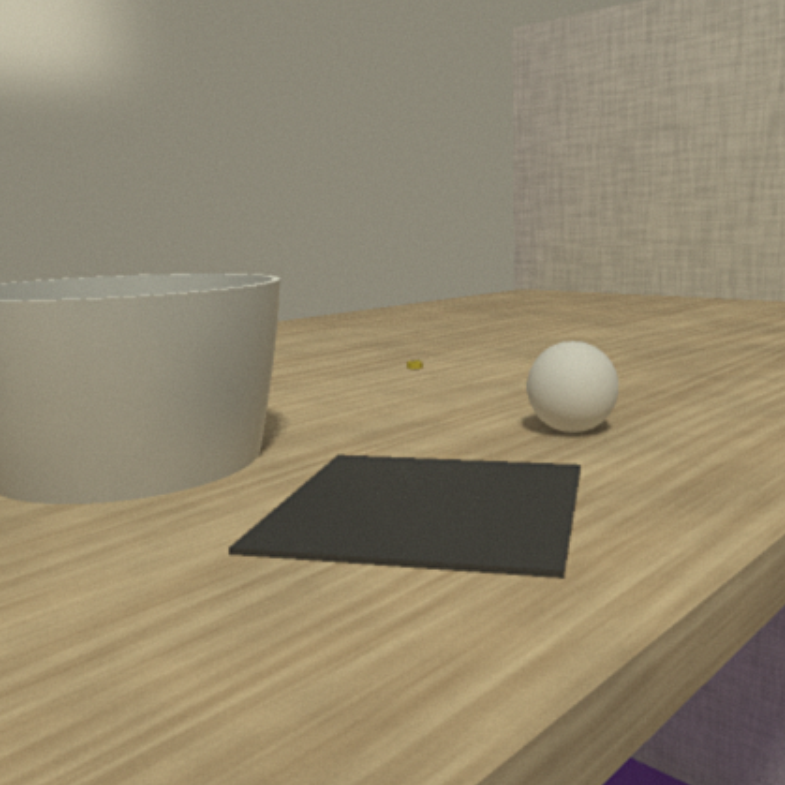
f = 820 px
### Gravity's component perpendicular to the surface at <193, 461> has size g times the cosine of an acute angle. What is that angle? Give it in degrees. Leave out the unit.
78

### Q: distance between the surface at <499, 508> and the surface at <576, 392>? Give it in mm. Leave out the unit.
101

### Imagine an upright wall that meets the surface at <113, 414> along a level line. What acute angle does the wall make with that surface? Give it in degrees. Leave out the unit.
11

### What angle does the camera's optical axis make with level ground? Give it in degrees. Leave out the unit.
12

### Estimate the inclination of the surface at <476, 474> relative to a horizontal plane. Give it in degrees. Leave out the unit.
0

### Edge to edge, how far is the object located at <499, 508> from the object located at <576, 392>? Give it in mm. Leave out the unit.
43

